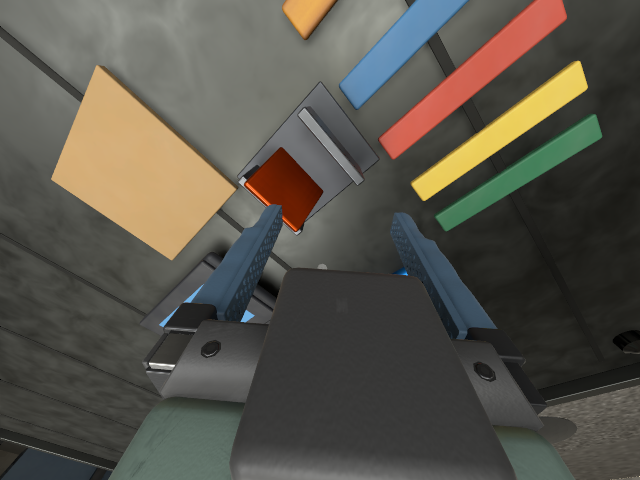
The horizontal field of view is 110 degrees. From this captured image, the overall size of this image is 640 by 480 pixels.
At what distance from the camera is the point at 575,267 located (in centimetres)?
34.1

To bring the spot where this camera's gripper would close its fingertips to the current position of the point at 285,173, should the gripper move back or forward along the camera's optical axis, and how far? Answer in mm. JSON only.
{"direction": "forward", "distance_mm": 78}

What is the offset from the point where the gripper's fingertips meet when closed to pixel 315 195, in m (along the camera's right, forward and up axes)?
(-0.018, 0.098, 0.037)

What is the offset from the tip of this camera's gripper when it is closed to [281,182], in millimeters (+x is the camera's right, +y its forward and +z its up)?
(-54, 72, 46)

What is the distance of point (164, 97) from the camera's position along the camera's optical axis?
0.253 meters

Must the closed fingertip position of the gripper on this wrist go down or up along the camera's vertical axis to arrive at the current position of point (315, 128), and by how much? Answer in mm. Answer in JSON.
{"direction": "up", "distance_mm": 81}

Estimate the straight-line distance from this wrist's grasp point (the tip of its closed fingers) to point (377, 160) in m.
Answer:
0.125

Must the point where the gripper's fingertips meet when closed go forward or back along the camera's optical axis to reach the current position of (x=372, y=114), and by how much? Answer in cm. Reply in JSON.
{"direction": "forward", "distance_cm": 8.3}

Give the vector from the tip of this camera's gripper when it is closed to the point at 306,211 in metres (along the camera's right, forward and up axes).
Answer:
(-0.028, 0.084, 0.016)

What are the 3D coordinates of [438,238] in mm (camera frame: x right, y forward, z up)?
(173, 328, 2)

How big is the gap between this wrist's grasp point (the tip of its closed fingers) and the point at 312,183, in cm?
11.4

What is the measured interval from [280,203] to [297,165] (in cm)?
5.7

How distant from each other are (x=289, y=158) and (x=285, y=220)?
0.075 meters

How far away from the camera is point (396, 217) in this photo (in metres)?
0.156

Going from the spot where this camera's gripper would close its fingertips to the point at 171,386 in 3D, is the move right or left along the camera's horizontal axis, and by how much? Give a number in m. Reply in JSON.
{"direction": "left", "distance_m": 0.045}

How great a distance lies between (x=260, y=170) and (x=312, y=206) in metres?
0.068

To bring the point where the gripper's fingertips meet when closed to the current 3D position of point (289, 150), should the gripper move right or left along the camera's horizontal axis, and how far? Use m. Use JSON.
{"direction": "left", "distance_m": 0.047}

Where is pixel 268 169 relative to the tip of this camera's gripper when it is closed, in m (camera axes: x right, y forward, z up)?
(-0.066, 0.066, 0.057)

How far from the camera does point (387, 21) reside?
21.1 centimetres

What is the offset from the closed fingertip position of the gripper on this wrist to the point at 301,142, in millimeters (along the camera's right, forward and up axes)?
(-33, 80, 92)
